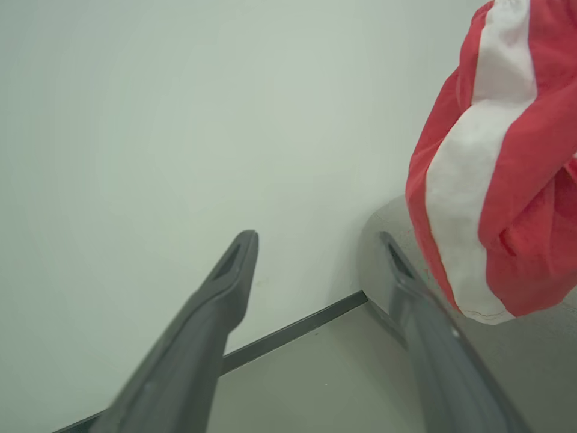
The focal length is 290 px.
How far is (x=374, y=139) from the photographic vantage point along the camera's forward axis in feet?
2.30

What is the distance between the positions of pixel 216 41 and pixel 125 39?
135 millimetres

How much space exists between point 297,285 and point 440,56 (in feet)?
2.22

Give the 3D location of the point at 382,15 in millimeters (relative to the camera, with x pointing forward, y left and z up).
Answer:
(597, -195, 418)

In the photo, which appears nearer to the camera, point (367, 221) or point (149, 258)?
point (149, 258)

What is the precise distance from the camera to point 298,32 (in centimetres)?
54.9

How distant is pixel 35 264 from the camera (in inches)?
19.96

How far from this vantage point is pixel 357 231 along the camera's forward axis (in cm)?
77.9

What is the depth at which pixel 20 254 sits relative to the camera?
49.3 centimetres

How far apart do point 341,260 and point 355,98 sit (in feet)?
1.35

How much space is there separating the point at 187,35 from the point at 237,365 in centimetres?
71.6

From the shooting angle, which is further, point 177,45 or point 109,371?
point 109,371

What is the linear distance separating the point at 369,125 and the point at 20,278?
2.439 ft

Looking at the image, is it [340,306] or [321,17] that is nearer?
[321,17]

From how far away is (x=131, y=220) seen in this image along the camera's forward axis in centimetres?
54.7

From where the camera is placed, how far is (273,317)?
0.76m

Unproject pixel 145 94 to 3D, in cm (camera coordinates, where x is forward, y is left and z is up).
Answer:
(49.3, 23.0, 19.7)

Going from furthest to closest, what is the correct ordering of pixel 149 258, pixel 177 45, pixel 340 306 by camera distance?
pixel 340 306, pixel 149 258, pixel 177 45

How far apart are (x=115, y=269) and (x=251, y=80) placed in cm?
43.3

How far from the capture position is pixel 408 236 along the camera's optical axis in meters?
0.56

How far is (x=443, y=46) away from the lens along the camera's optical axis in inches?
26.98

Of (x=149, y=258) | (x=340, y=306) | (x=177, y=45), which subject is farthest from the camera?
(x=340, y=306)

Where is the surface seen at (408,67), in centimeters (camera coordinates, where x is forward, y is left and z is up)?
(66.8, -28.1, 34.8)
